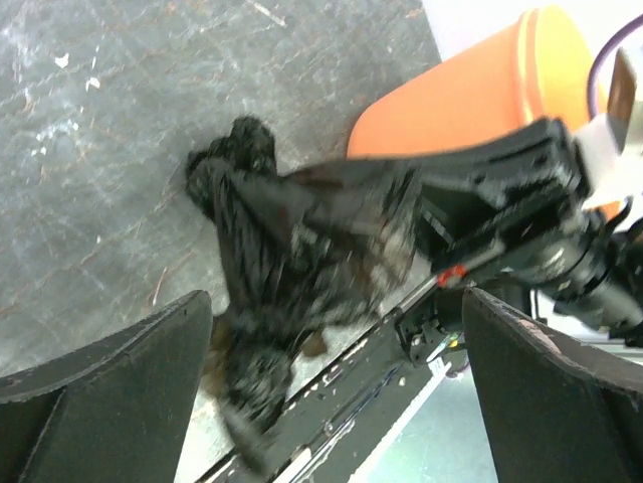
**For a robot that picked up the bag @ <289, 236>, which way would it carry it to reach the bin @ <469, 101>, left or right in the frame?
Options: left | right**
right

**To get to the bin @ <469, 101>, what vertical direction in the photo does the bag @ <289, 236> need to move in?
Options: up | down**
up

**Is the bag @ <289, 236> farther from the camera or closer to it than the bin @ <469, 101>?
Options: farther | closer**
closer

